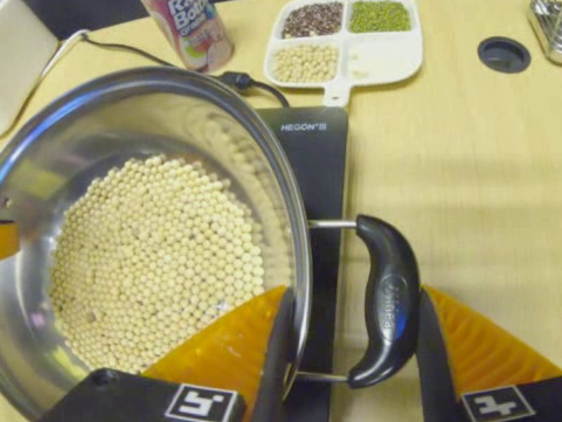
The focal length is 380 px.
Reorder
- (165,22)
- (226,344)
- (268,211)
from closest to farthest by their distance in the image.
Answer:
(226,344), (268,211), (165,22)

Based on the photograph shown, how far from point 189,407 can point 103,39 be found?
597 millimetres

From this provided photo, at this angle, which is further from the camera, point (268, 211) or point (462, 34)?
point (462, 34)

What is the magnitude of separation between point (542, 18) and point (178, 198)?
370mm

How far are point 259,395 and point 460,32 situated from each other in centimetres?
37.8

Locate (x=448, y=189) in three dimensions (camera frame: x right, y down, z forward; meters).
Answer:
(0.118, -0.015, 0.248)

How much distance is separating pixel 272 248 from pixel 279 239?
0.035ft

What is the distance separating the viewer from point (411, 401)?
0.201 metres

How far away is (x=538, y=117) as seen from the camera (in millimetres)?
245

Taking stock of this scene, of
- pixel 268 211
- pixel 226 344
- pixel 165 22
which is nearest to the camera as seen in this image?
pixel 226 344

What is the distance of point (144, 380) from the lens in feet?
0.280

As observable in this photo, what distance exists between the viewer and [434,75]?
289 millimetres

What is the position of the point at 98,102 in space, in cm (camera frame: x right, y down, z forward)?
(-12.6, -7.5, 22.2)

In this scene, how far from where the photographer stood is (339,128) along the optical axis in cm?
25.9

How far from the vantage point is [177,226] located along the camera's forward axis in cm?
24.6

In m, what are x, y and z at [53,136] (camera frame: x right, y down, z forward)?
(-0.170, -0.052, 0.235)

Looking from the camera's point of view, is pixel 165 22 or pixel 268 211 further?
pixel 165 22

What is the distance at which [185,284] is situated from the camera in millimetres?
229

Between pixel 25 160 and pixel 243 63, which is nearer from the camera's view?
pixel 25 160

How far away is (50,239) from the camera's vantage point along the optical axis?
26.8cm

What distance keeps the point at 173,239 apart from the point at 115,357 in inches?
4.12

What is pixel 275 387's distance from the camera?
0.309 ft

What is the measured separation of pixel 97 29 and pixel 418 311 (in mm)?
663
